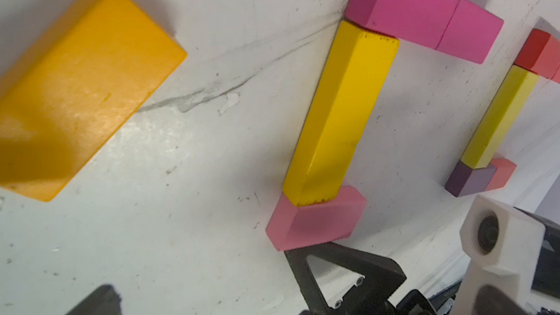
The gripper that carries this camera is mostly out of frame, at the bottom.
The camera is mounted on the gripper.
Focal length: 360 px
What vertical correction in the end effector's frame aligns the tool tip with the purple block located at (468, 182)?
0.113 m down
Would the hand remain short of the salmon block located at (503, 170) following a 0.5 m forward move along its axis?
no
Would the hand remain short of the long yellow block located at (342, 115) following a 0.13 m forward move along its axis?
no
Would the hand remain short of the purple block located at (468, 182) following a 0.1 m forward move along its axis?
yes
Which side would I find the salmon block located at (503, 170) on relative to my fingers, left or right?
right
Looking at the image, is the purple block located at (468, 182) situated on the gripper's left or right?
right
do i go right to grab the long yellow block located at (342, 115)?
yes
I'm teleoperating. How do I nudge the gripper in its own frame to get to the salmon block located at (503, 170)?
0.207 m right, 0.131 m down and 0.231 m forward
